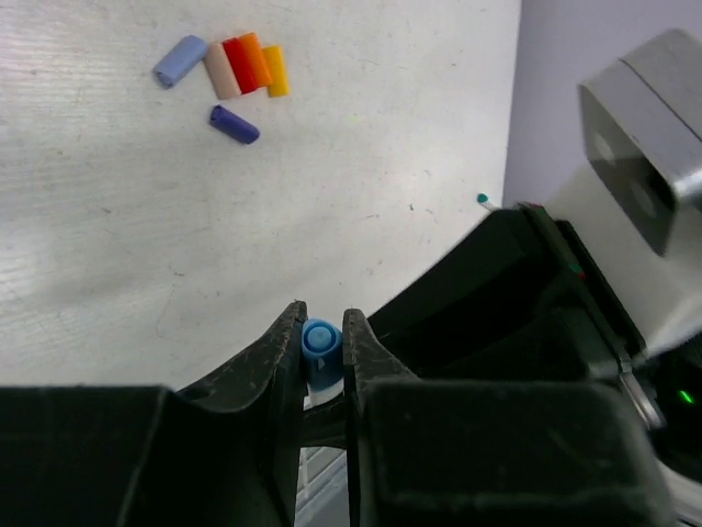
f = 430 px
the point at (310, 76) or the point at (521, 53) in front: the point at (310, 76)
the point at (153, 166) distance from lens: 24 cm
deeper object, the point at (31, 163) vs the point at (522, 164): the point at (522, 164)
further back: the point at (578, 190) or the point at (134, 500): the point at (578, 190)
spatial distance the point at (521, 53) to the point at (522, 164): 16 cm
